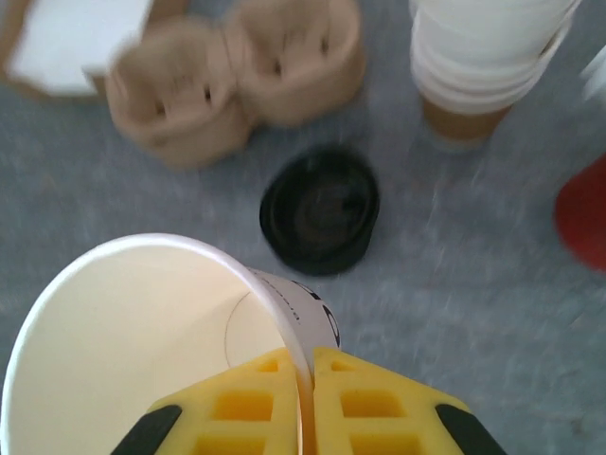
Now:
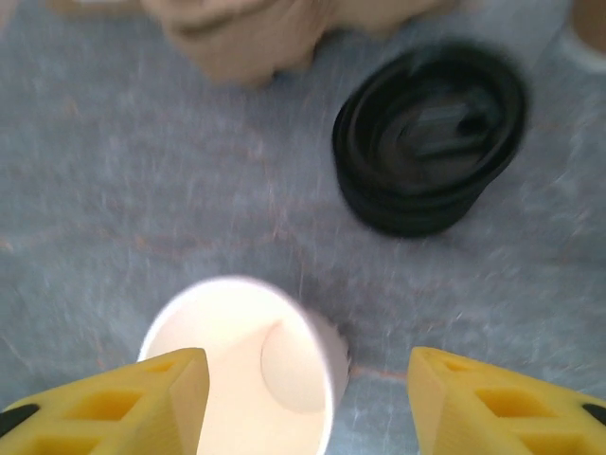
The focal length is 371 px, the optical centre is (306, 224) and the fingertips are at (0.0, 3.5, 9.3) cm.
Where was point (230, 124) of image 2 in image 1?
[187, 194]
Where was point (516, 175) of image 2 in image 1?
[397, 226]
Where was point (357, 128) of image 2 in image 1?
[276, 208]
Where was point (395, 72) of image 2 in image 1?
[299, 168]
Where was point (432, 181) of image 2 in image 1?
[327, 243]
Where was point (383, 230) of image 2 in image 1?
[305, 274]
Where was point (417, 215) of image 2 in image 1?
[321, 265]
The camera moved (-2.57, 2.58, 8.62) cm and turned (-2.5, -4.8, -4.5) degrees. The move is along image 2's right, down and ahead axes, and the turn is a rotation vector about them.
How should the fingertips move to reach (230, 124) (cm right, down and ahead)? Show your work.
Match in image 1: (187, 194)
Lens distortion: small
With the camera's turn undone = (187, 194) rotated by (2.5, 4.8, 4.5) degrees = (223, 171)
Disparity in y = 171 − 124 = 47 px
Pixels from centre = 171 − 224 = -53 px
Depth = (focal length × move down − pixels from centre × move ahead) ÷ disparity = (371 × 2.58 − (-53) × 8.62) ÷ 47 = (957.18 − (-456.86)) ÷ 47 = 1414.04 ÷ 47 = 30.1 cm
Right of the camera = (x − centre x) × depth ÷ focal length = (230 − 306) × 30.1 ÷ 371 = -6.2 cm
Down from the camera = (y − centre y) × depth ÷ focal length = (124 − 224) × 30.1 ÷ 371 = -8.1 cm
Offset = (right, down, depth) − fingertips = (-6.2, -8.1, 30.1) − (0.0, 3.5, 9.3) = (-6.2, -11.6, 20.8) cm
Would the fingertips close on that exact spot? no
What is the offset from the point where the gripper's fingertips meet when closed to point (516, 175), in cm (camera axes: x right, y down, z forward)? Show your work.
Match in image 1: (397, 226)
Lens distortion: small
With the camera's turn undone = (397, 226) rotated by (2.5, 4.8, 4.5) degrees = (431, 218)
Disparity in x = 431 − 516 = -85 px
Pixels from centre = 431 − 306 = 125 px
Depth = (focal length × move right − pixels from centre × move ahead) ÷ disparity = (371 × (-2.57) − 125 × 8.62) ÷ (-85) = (-953.47 − 1077.5) ÷ (-85) = -2030.97 ÷ (-85) = 23.9 cm
Right of the camera = (x − centre x) × depth ÷ focal length = (516 − 306) × 23.9 ÷ 371 = 13.5 cm
Down from the camera = (y − centre y) × depth ÷ focal length = (175 − 224) × 23.9 ÷ 371 = -3.2 cm
Offset = (right, down, depth) − fingertips = (13.5, -3.2, 23.9) − (0.0, 3.5, 9.3) = (13.5, -6.7, 14.6) cm
Would the fingertips close on that exact spot? no
